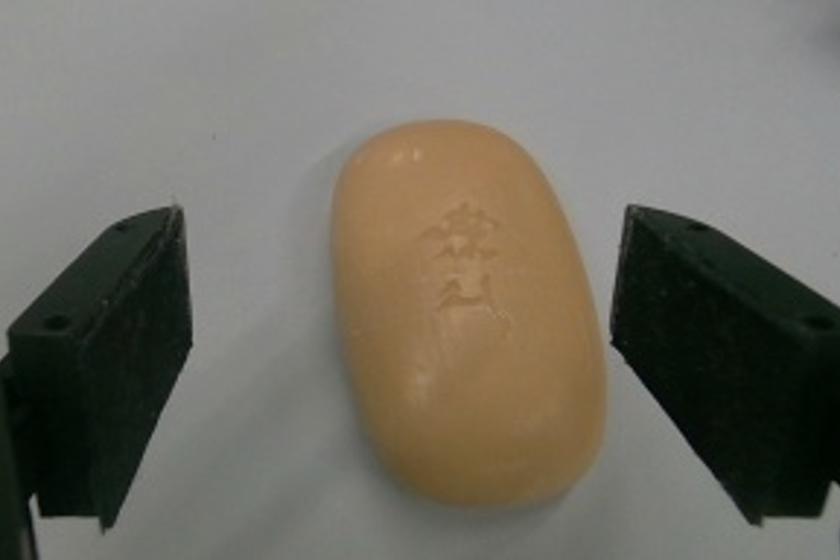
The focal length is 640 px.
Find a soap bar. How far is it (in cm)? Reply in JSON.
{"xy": [471, 339], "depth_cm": 12.9}
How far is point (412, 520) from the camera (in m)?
0.136
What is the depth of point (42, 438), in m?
0.067
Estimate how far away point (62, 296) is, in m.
0.073
